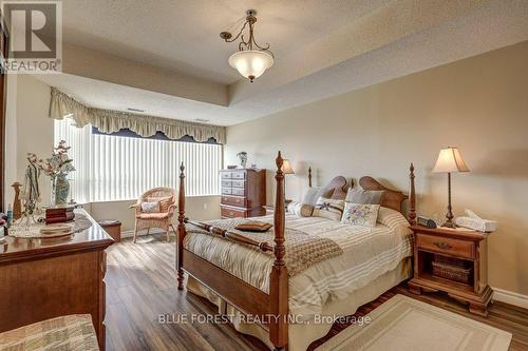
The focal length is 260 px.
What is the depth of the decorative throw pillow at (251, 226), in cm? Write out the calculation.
Opposite edges: (235, 226), (272, 226)
True size ≈ 36.5 cm
Size in pixels = 272 − 235 = 37 px
Distance = focal length × true size ÷ size in pixels = 260 × 36.5 ÷ 37 = 256.5 cm
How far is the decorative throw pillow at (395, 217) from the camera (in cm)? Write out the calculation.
Opposite edges: (378, 214), (408, 224)
True size ≈ 38.1 cm
Size in pixels = √((408 − 378)² + (224 − 214)²) = 32 px
Distance = focal length × true size ÷ size in pixels = 260 × 38.1 ÷ 32 = 309.6 cm
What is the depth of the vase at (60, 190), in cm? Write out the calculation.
Opposite edges: (61, 172), (61, 205)
True size ≈ 28.4 cm
Size in pixels = 205 − 172 = 33 px
Distance = focal length × true size ÷ size in pixels = 260 × 28.4 ÷ 33 = 223.8 cm
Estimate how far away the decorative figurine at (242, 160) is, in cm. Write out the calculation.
Opposite edges: (242, 151), (242, 168)
True size ≈ 38.1 cm
Size in pixels = 168 − 151 = 17 px
Distance = focal length × true size ÷ size in pixels = 260 × 38.1 ÷ 17 = 582.7 cm
